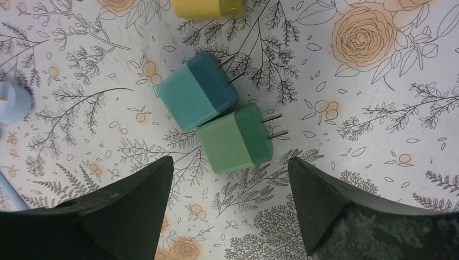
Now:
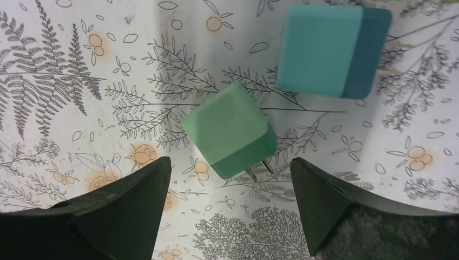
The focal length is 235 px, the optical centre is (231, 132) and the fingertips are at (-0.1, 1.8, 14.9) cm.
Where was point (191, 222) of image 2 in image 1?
[221, 256]
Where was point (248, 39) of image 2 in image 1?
[162, 112]
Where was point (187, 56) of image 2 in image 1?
[140, 143]
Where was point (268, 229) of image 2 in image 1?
[275, 230]
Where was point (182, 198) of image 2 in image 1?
[201, 240]
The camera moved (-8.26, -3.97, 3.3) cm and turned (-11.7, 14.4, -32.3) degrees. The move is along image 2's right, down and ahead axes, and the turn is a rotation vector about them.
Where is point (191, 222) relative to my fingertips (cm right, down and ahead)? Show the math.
In image 1: (221, 256)
Lens distortion: small
Corrected for the turn = (221, 256) rotated by (11.7, -14.4, 32.3) degrees = (113, 169)
Shift in x = 113 - 191 = -78 px
Pixels from centre = 113 - 231 = -118 px
Depth = (focal length * move right - pixels from centre * move ahead) / shift = (235 * (-8.26) - (-118) * 3.3) / (-78) = (-1941.1 - (-389.4)) / (-78) = -1551.7 / (-78) = 19.9 cm
Right of the camera = (x - centre x) * depth / focal length = (191 - 231) * 19.9 / 235 = -3.4 cm
Down from the camera = (y - centre y) * depth / focal length = (222 - 132) * 19.9 / 235 = 7.6 cm
Offset = (right, down, depth) - fingertips = (-3.4, 7.6, 19.9) - (-0.1, 1.8, 14.9) = (-3.3, 5.8, 5.0) cm
Between the fingers? no
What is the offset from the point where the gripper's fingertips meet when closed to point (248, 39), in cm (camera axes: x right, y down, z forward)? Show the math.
In image 1: (162, 112)
Lens distortion: small
Corrected for the turn = (162, 112) rotated by (11.7, -14.4, 32.3) degrees = (129, 1)
Shift in x = 129 - 248 = -119 px
Pixels from centre = 129 - 231 = -102 px
Depth = (focal length * move right - pixels from centre * move ahead) / shift = (235 * (-8.26) - (-102) * 3.3) / (-119) = (-1941.1 - (-336.6)) / (-119) = -1604.5 / (-119) = 13.5 cm
Right of the camera = (x - centre x) * depth / focal length = (248 - 231) * 13.5 / 235 = 1.0 cm
Down from the camera = (y - centre y) * depth / focal length = (39 - 132) * 13.5 / 235 = -5.3 cm
Offset = (right, down, depth) - fingertips = (1.0, -5.3, 13.5) - (-0.1, 1.8, 14.9) = (1.1, -7.1, -1.4) cm
Between the fingers? no
